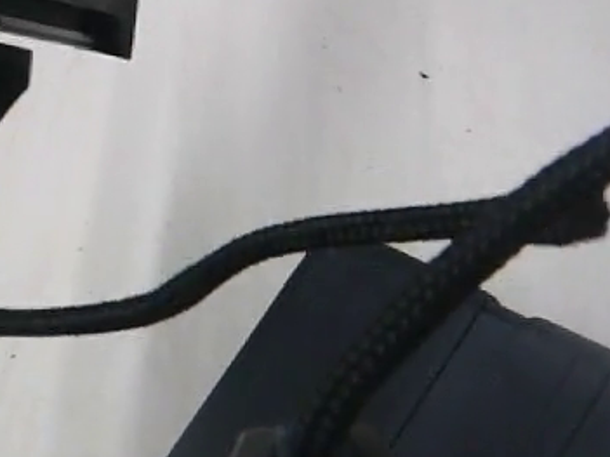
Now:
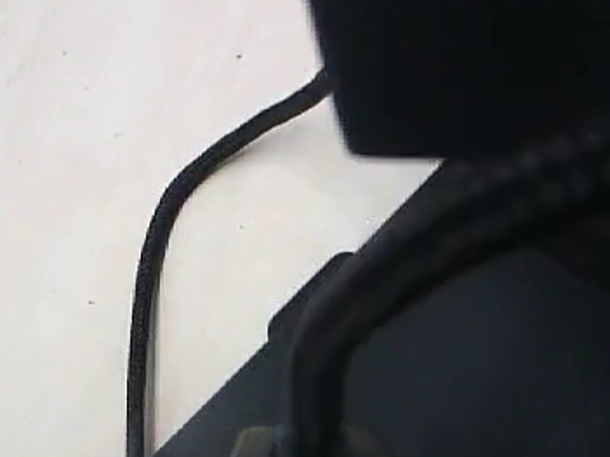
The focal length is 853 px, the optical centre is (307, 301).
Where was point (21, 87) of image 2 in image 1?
out of view
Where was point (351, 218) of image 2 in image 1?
out of view
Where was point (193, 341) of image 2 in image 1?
out of view
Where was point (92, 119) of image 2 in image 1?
out of view
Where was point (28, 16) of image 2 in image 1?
out of view
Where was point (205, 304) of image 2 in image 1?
out of view
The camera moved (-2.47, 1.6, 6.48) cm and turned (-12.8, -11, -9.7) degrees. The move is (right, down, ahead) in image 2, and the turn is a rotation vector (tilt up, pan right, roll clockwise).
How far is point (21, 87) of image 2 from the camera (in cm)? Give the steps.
Same point in image 1: out of view, so can't triangulate
Depth: about 38.6 cm
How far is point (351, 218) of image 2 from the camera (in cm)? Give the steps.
Same point in image 1: out of view, so can't triangulate
Depth: about 27.4 cm
